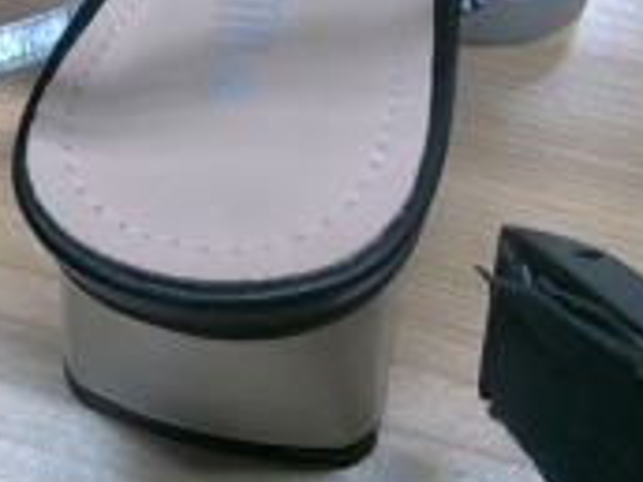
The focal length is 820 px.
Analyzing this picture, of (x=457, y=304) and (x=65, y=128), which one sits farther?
(x=457, y=304)

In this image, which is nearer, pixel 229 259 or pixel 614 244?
pixel 229 259

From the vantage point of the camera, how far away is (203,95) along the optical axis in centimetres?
10.7

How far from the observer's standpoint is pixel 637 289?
8.8 centimetres

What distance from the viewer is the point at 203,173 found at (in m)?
0.100

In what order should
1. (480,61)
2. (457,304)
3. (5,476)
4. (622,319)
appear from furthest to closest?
(480,61) → (457,304) → (5,476) → (622,319)

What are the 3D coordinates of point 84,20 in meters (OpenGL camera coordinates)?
(-0.035, 0.032, -0.114)

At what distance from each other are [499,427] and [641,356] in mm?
61

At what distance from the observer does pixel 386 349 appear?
0.130m

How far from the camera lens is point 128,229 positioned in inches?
3.71

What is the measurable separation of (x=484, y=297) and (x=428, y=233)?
0.016 m

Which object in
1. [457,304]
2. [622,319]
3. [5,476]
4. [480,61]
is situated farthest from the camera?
[480,61]

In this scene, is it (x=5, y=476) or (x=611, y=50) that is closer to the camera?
(x=5, y=476)

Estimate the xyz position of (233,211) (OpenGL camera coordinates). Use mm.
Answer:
(-11, 4, -97)

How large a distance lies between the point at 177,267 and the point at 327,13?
0.047 m

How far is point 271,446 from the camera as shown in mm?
126

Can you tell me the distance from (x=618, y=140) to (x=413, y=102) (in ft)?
0.253

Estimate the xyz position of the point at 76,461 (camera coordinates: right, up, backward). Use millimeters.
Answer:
(-39, -35, -126)

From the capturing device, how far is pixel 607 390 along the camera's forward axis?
0.270 ft

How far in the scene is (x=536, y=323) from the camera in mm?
92

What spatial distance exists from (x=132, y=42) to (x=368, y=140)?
36mm

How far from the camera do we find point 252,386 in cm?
11.5

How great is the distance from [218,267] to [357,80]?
34 millimetres
